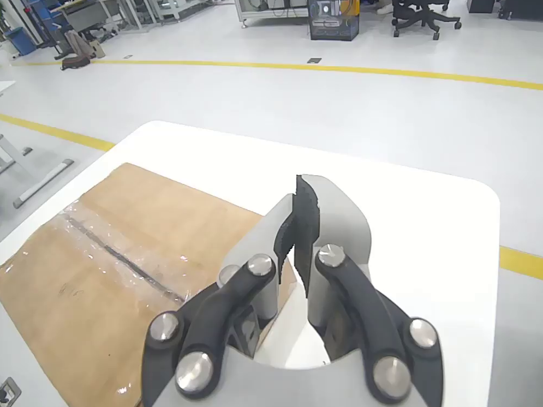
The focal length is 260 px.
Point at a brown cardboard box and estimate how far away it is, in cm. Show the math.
Pixel: (72, 292)
Endpoints: (49, 379), (166, 178)
Apparent size = sqrt((166 - 49)^2 + (379 - 178)^2) = 233 px
Physical size ≈ 25.4 cm
Depth = focal length * physical size / apparent size = 260 * 25.4 / 233 = 28.3 cm
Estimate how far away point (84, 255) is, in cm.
30.7
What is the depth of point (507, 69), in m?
1.86
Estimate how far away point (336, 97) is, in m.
1.93
